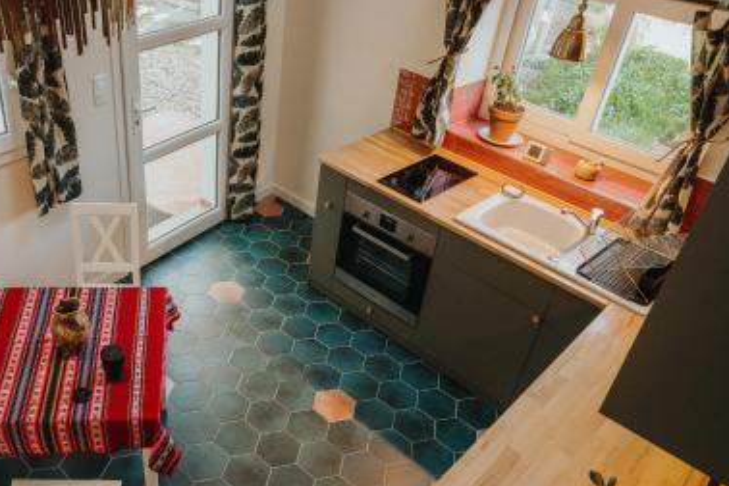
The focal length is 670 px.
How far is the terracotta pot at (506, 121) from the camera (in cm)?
356.2
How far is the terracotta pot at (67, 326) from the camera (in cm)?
251.4
